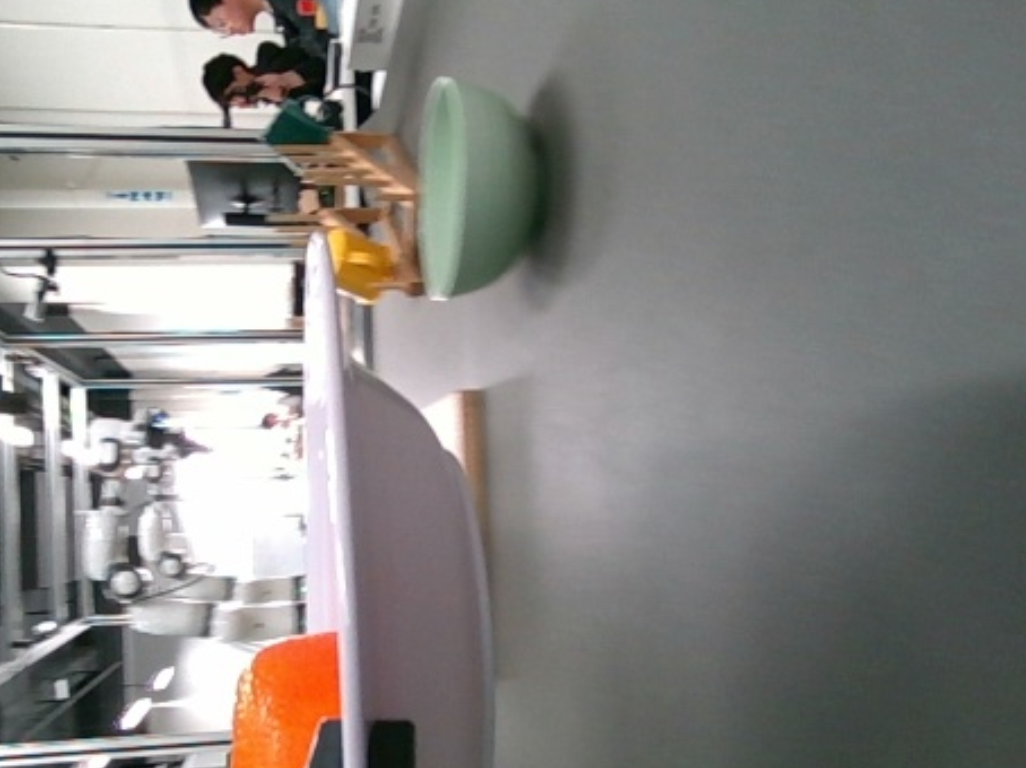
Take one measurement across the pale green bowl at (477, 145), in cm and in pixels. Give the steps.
True size ≈ 11.5 cm
Edge pixels: (479, 86), (479, 288)
Size in pixels = 288 - 86 = 202 px
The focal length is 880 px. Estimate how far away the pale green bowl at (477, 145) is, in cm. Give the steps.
Depth = focal length × true size / size in pixels = 880 × 11.5 / 202 = 50.1 cm
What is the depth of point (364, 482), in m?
0.18
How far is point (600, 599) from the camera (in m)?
0.44
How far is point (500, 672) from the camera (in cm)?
66.1
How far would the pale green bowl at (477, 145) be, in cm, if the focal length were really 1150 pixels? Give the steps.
Depth = focal length × true size / size in pixels = 1150 × 11.5 / 202 = 65.5 cm
